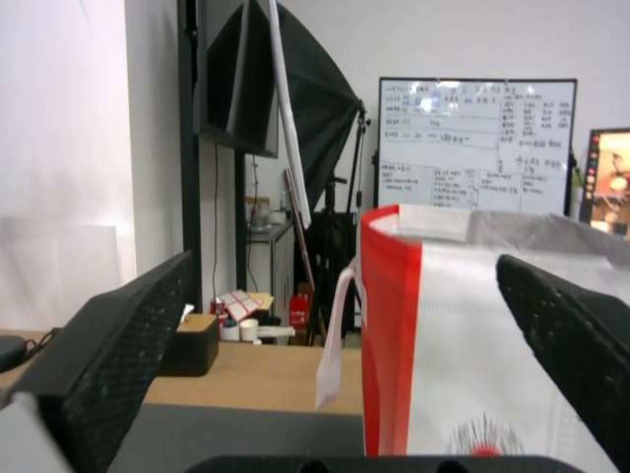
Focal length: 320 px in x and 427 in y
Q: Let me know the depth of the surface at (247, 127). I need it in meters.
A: The surface at (247, 127) sits about 1.126 m away.
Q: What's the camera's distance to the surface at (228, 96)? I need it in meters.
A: Around 0.968 m.
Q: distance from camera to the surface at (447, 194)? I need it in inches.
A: 90.9 in or so.
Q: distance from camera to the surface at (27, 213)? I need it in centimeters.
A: About 81.1 cm.
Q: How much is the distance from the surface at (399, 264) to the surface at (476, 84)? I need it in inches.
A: I'd say 94.8 in.
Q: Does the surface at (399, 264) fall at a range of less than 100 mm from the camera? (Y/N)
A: N
